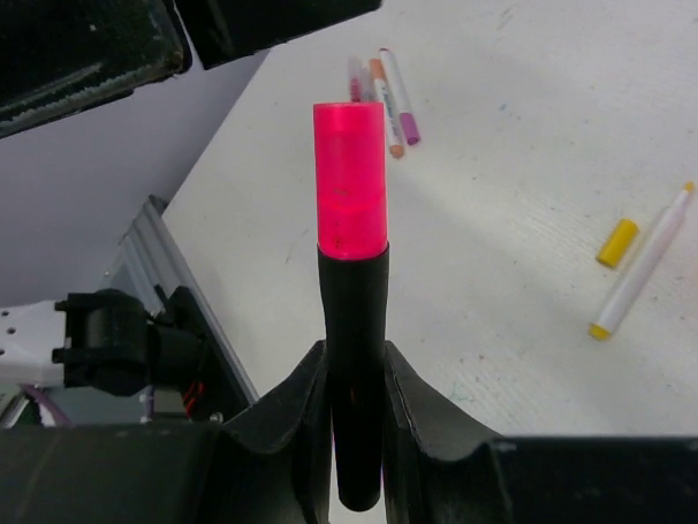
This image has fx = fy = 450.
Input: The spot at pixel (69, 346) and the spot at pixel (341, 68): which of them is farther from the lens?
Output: spot at pixel (341, 68)
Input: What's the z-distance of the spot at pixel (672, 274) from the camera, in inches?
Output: 10.6
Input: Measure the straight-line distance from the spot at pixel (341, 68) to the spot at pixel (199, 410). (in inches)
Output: 15.9
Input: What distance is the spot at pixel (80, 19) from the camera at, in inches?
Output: 2.7
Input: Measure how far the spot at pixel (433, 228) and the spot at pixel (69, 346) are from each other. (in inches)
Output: 12.6
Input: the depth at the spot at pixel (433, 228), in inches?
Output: 15.0
